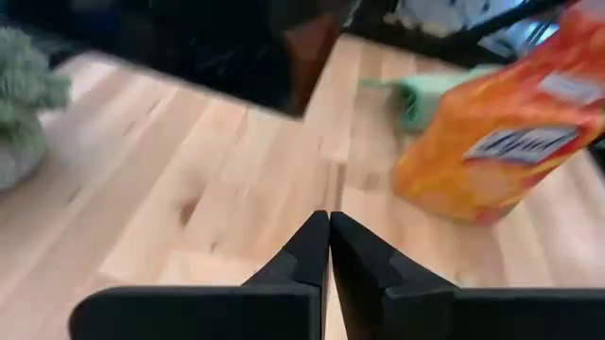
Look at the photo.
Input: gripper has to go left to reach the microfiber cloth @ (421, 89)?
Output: No.
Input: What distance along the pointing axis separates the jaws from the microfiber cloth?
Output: 30.4 cm.
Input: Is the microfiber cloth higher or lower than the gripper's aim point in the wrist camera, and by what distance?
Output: Up by 2.3 cm.
